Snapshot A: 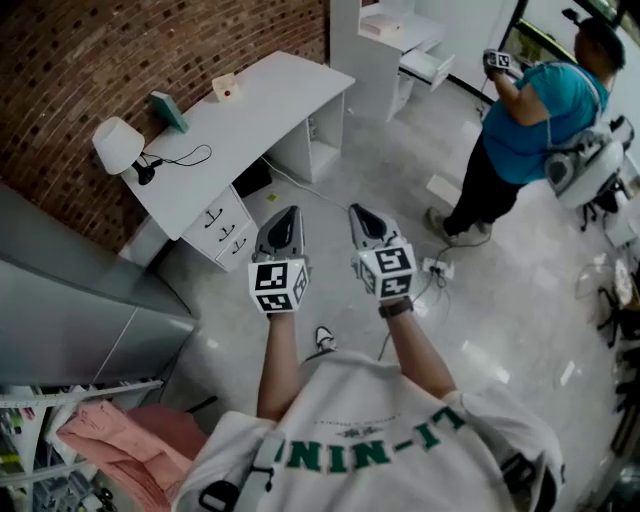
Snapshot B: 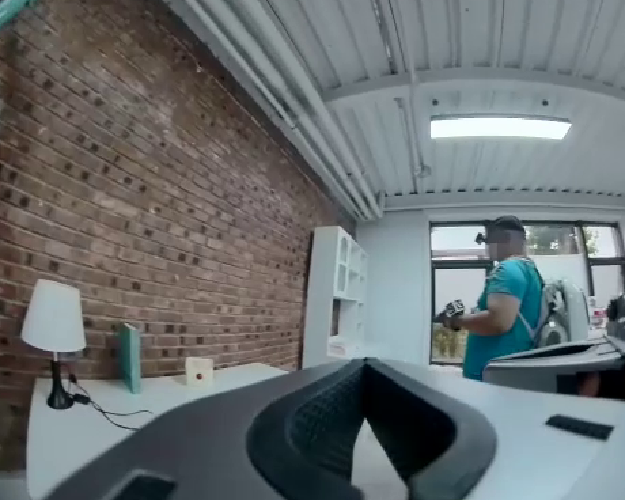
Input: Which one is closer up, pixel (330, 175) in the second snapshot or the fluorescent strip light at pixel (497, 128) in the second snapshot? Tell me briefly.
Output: The nearer one is the fluorescent strip light at pixel (497, 128) in the second snapshot.
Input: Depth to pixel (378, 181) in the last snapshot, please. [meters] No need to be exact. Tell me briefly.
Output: 2.5m from the camera.
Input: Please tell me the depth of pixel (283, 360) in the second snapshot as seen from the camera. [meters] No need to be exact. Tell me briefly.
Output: Approximately 1.5m.
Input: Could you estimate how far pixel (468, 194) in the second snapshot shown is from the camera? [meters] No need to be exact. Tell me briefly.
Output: It's 2.1m away.
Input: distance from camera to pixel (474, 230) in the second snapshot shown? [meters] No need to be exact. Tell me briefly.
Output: 2.3m.
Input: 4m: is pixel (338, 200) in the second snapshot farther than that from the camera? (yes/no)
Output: No.
